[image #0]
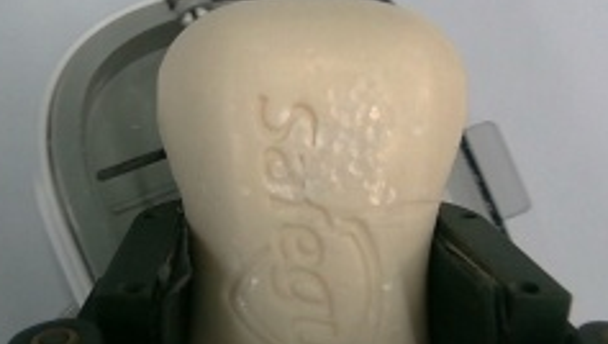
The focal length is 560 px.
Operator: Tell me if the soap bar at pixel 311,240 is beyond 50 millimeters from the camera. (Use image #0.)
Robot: yes
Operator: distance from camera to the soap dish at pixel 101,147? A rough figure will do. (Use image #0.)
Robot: roughly 94 millimeters
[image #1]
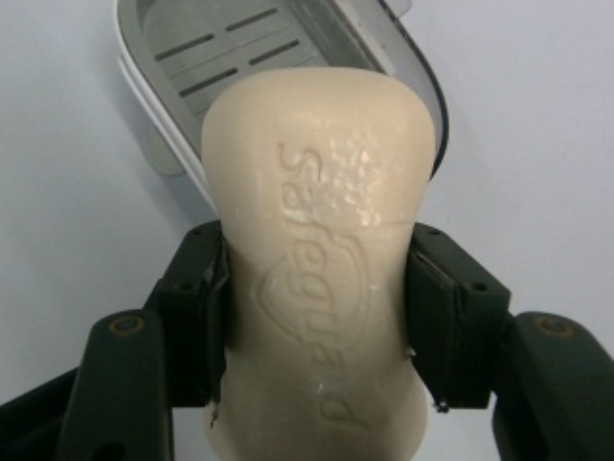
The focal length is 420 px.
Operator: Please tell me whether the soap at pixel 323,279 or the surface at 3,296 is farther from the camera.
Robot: the surface at 3,296
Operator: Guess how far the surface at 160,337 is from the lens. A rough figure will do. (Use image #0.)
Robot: roughly 68 millimeters
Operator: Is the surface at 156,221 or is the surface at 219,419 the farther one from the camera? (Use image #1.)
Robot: the surface at 156,221
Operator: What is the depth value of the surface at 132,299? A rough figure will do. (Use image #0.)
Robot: roughly 67 millimeters
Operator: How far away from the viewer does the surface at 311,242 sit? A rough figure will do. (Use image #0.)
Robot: roughly 78 millimeters
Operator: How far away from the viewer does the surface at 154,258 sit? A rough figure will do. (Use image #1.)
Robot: roughly 179 millimeters
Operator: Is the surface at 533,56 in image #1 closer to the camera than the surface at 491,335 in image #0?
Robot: no
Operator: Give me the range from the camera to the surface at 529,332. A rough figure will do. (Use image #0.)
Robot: roughly 71 millimeters
